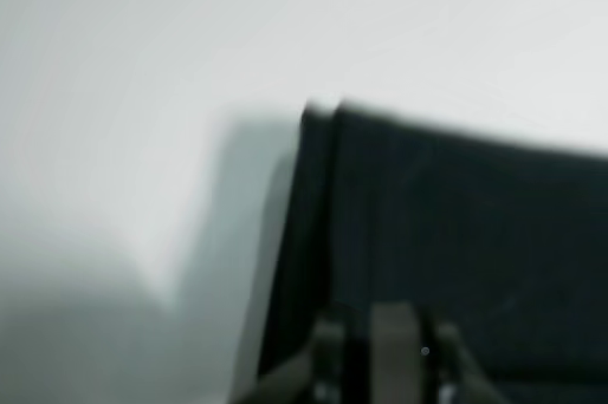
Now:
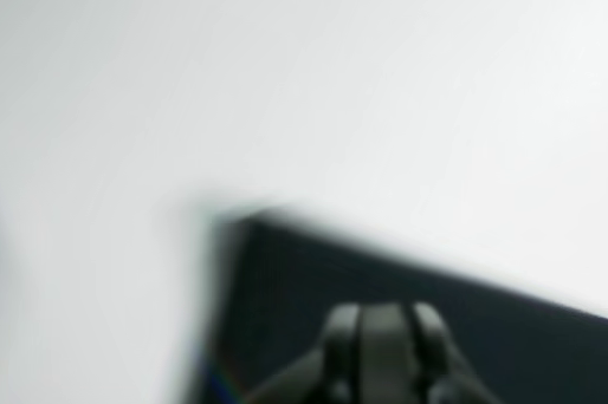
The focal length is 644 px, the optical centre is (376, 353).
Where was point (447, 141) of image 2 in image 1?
out of view
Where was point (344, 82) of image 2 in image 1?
out of view
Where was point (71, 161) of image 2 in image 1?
out of view
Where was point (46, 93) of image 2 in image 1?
out of view
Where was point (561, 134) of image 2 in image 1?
out of view
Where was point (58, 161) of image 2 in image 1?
out of view
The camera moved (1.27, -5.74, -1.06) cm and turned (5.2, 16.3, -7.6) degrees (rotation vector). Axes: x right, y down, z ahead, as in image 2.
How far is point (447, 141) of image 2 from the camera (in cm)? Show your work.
Match in image 1: out of view, so can't triangulate
Depth ≈ 27.1 cm
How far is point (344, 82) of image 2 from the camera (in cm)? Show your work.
Match in image 1: out of view, so can't triangulate
Depth ≈ 26.2 cm
